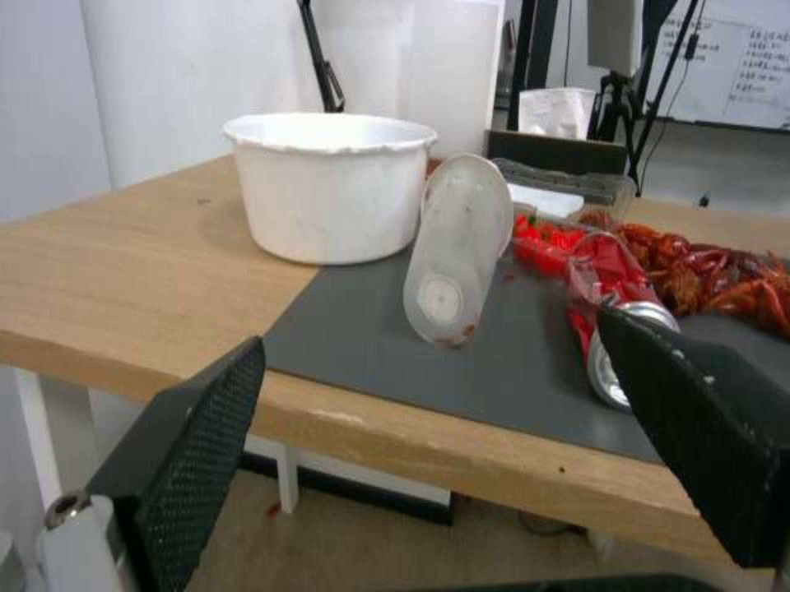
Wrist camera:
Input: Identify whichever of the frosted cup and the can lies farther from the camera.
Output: frosted cup
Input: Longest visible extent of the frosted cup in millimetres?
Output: 146
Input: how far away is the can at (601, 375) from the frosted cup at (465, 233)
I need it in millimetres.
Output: 117
